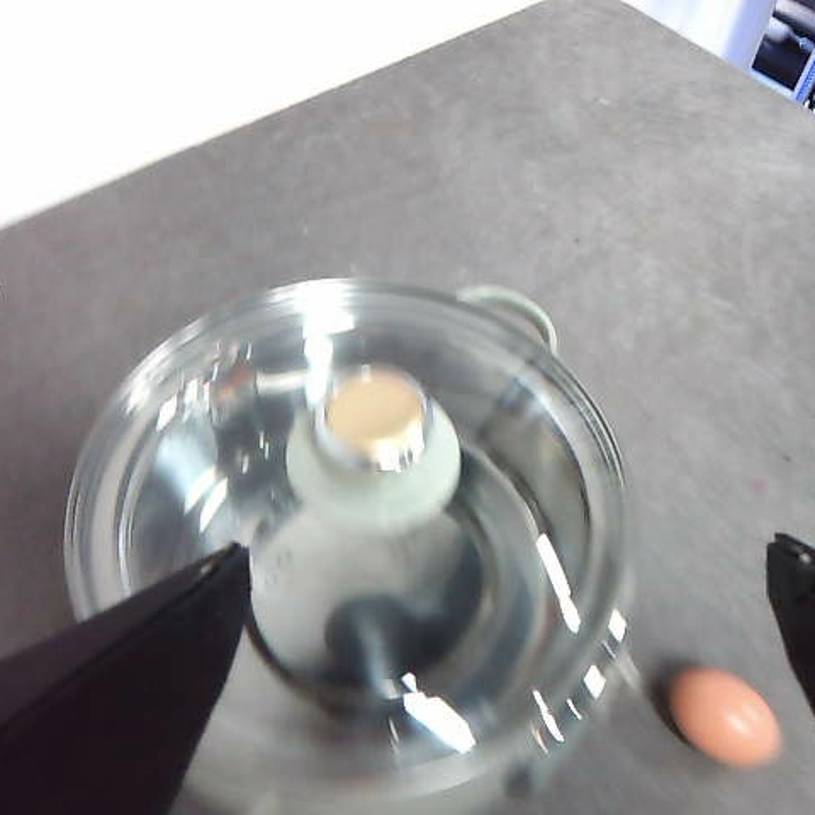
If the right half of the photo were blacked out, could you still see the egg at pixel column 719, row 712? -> no
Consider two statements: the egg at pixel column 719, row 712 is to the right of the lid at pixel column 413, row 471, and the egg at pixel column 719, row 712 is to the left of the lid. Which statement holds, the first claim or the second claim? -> the first claim
